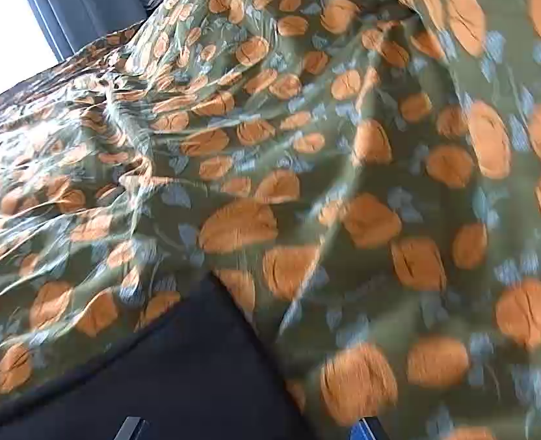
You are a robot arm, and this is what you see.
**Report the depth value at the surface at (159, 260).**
24.7 centimeters

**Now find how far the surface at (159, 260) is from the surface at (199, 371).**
8.7 centimeters

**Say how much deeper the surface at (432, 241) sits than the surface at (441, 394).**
6.9 centimeters

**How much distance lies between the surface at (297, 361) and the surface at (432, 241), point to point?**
10.8 centimeters

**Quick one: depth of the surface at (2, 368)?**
23.4 centimeters

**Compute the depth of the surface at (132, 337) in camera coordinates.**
21.4 centimeters

